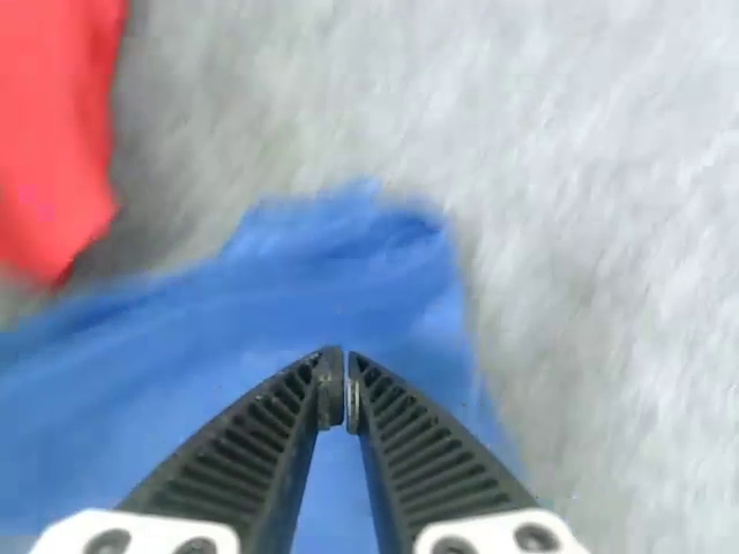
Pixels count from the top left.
- The spot at <663, 413> closer than the spot at <229, 523>? Return a boolean.
- False
- need distance the spot at <318, 237> to the spot at <340, 54>
- Close to 0.060 metres.
- what depth is the spot at <174, 211> at
- Around 0.167 metres.
- Camera-to-spot at <340, 54> range?
- That's 0.171 metres.
- Estimate the real-world distance between the spot at <229, 523> and the spot at <320, 170>.
- That's roughly 0.121 metres.
- i need the depth for the spot at <318, 237>
- Close to 0.171 metres.
- What distance is the spot at <546, 85> from the camera at?
- About 0.185 metres.
- what is distance of the spot at <320, 170> to the camera
- 0.174 metres from the camera.
